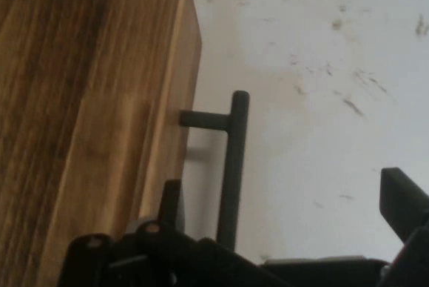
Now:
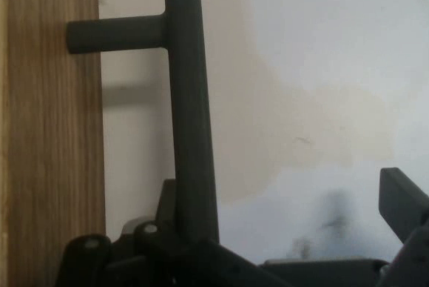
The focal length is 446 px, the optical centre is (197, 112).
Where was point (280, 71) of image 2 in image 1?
out of view
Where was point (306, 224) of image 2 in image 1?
out of view
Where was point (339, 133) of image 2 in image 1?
out of view
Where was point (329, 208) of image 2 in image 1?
out of view
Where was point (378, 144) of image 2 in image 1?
out of view
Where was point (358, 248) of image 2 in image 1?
out of view
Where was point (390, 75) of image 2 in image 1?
out of view
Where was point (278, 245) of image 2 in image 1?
out of view
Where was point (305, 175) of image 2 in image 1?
out of view
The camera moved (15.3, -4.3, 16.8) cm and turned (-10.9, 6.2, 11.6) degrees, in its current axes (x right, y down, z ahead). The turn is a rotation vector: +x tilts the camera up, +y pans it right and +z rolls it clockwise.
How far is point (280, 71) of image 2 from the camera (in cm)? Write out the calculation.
Same point in image 1: out of view, so can't triangulate
Estimated depth ~ 24.6 cm
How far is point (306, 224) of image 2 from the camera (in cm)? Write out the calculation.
Same point in image 1: out of view, so can't triangulate
Estimated depth ~ 22.8 cm
